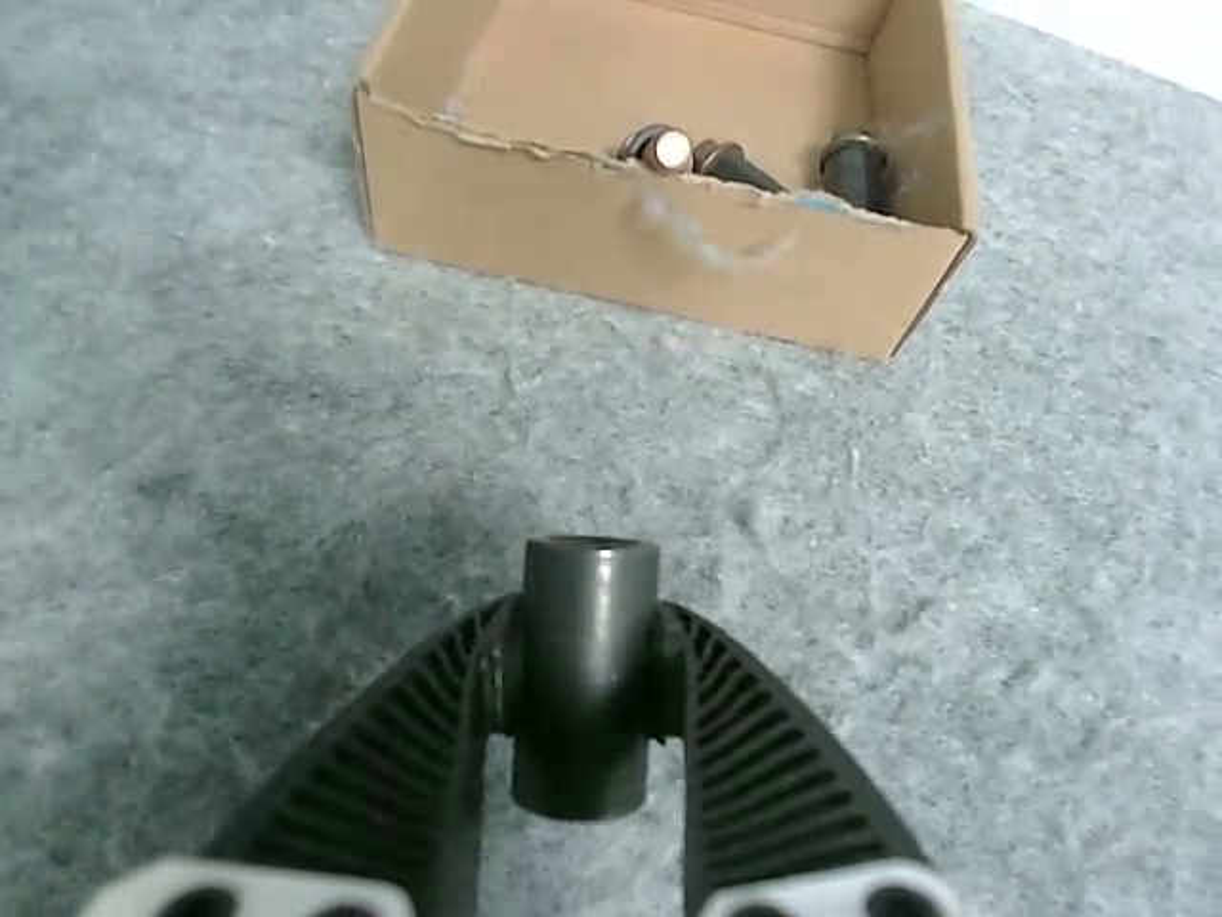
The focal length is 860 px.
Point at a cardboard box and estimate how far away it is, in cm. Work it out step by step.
Position in the image: (631, 239)
Edge pixels: (363, 179), (976, 179)
Size in the image = 976 − 363 = 613 px
Real size ≈ 15.3 cm
Distance = focal length × real size / size in the image = 860 × 15.3 / 613 = 21.5 cm
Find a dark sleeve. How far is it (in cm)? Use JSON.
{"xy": [583, 698], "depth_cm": 11.6}
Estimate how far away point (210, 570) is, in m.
0.182
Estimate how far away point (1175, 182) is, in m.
0.321
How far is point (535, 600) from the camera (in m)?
0.120
